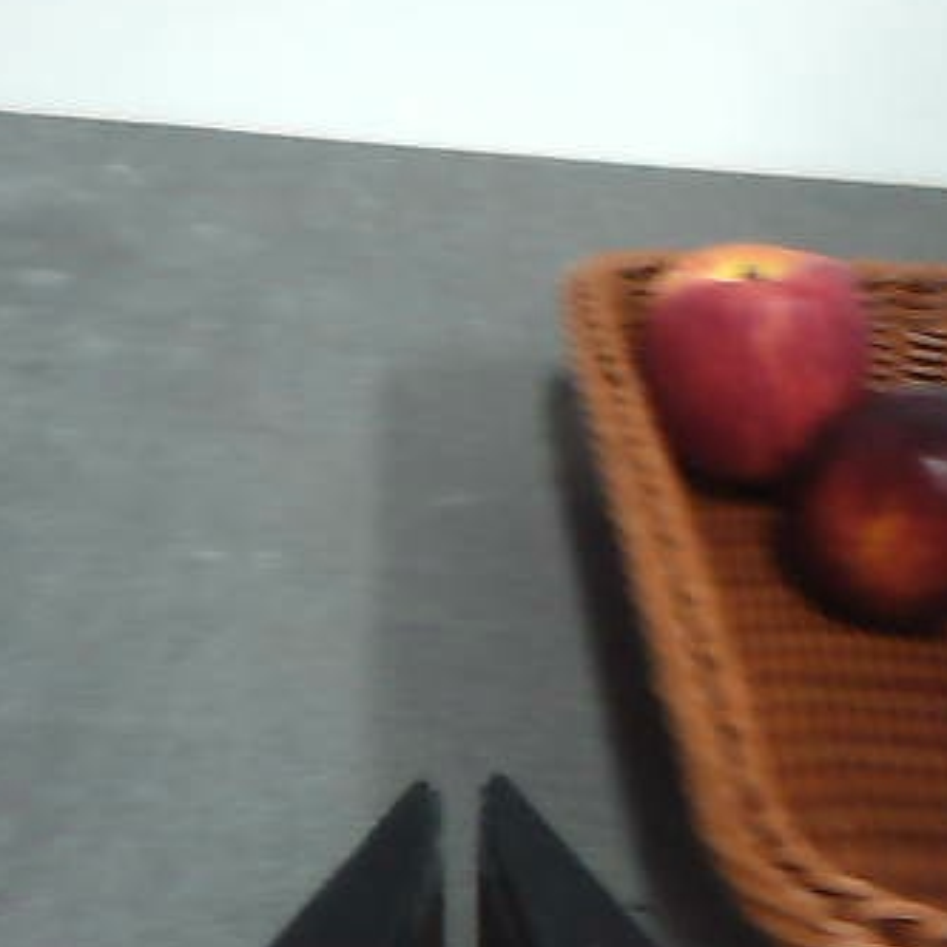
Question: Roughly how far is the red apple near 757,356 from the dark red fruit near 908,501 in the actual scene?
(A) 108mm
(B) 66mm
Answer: (B) 66mm

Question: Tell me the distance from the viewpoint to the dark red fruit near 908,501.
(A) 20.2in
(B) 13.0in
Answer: (B) 13.0in

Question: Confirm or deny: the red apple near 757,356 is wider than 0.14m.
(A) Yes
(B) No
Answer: (B) No

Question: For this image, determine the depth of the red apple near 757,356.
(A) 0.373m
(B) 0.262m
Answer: (A) 0.373m

